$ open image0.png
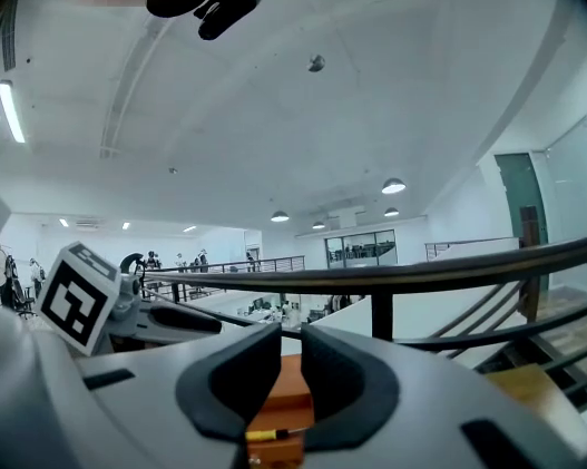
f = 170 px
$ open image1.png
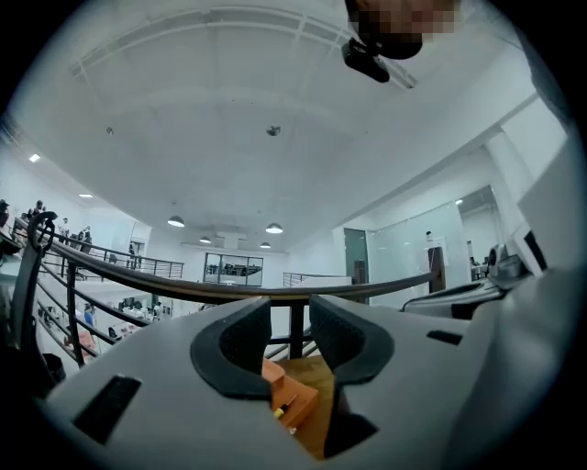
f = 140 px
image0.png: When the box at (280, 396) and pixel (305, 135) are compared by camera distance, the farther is pixel (305, 135).
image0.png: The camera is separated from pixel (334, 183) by 15.4 feet.
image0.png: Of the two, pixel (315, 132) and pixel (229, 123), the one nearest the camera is pixel (229, 123).
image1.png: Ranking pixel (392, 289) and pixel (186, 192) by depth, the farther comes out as pixel (186, 192).
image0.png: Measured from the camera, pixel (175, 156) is 9.5 feet away.
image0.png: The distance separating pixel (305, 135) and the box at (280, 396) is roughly 11.6 feet.
